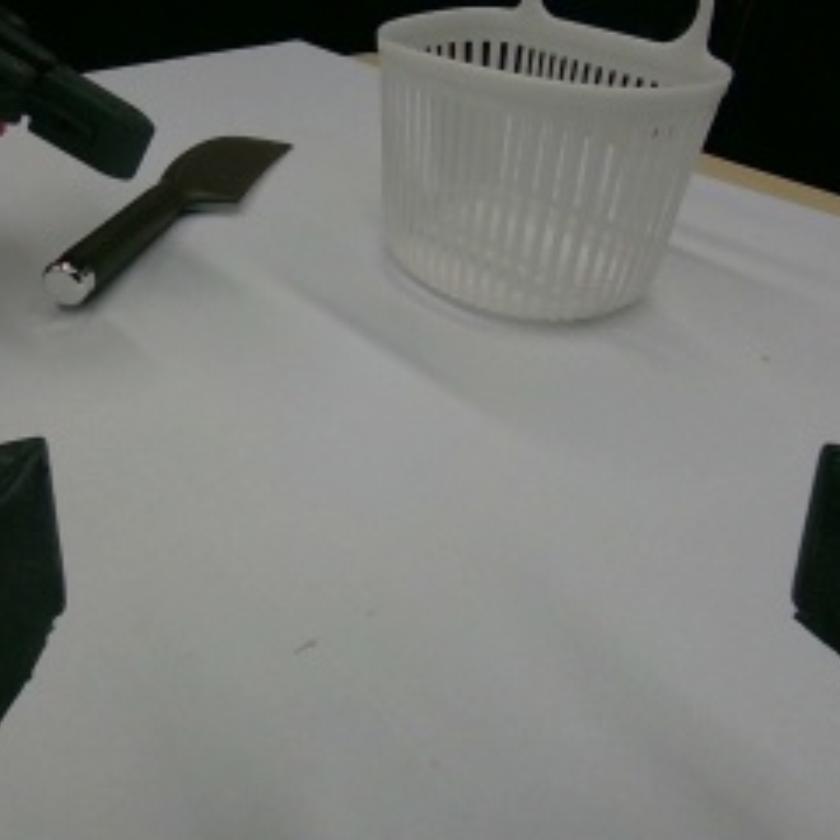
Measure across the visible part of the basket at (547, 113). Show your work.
True size ≈ 12.1 cm
Edge pixels: (383, 161), (694, 161)
Apparent size = 694 − 383 = 311 px
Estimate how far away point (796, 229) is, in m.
0.392
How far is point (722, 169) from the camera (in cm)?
50.9
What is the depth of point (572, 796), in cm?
16.2
